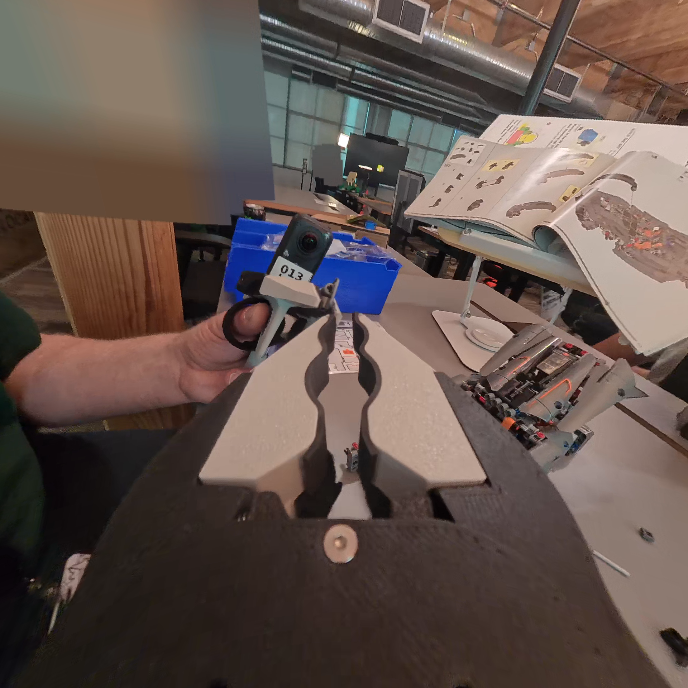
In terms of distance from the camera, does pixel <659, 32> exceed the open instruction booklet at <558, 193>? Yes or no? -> yes
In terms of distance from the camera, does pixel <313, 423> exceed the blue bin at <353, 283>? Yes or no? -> no
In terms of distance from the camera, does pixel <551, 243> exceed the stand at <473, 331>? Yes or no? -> no
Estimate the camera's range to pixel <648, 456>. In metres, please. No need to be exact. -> 0.36 m
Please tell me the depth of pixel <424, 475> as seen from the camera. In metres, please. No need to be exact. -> 0.06 m
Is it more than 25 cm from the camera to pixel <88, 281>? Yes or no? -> yes
